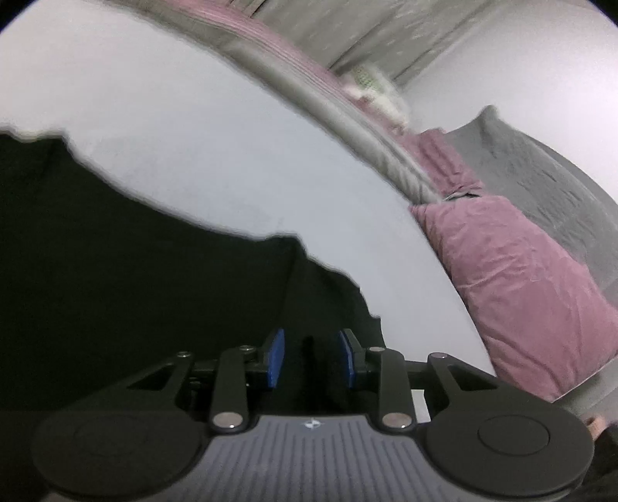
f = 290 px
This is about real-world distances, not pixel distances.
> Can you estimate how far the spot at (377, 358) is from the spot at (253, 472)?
around 0.062 meters
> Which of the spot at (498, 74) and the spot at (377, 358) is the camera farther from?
the spot at (498, 74)
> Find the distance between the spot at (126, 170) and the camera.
around 0.169 meters
